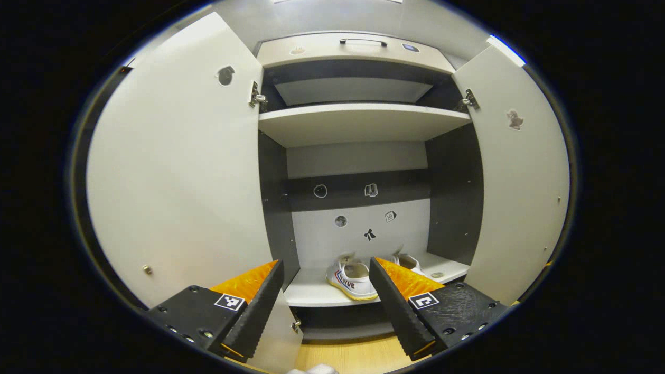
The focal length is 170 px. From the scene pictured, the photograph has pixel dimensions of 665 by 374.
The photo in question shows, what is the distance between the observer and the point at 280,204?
0.424 metres

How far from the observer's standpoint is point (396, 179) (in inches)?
20.91

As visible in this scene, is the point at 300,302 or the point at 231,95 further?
the point at 300,302

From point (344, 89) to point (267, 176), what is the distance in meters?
0.356

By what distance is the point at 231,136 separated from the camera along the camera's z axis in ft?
0.589

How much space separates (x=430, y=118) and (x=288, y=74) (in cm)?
35.1

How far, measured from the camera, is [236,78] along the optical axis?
6.49 inches

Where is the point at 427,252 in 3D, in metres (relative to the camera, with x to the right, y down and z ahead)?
(0.355, 0.277, 0.514)

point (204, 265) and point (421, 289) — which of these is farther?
point (204, 265)

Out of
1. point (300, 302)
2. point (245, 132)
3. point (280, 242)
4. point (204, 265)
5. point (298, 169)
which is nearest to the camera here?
point (204, 265)

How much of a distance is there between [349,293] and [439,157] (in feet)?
1.626

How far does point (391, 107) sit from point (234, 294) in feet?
1.180

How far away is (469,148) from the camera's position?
302mm

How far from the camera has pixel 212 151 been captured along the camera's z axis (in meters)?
0.142

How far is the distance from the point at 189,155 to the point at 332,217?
0.459 meters

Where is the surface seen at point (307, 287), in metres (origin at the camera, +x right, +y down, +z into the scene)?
(-0.065, 0.305, 0.374)

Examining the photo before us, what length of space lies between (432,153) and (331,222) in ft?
1.384

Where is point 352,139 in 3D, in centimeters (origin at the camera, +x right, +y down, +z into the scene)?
(5.8, -15.9, 48.1)

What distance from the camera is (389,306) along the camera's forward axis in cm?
8.0

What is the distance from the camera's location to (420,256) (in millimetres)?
497

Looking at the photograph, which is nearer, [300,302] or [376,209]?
[300,302]

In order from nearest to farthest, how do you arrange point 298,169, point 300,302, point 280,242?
point 300,302 < point 280,242 < point 298,169

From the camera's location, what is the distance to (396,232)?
0.542 meters
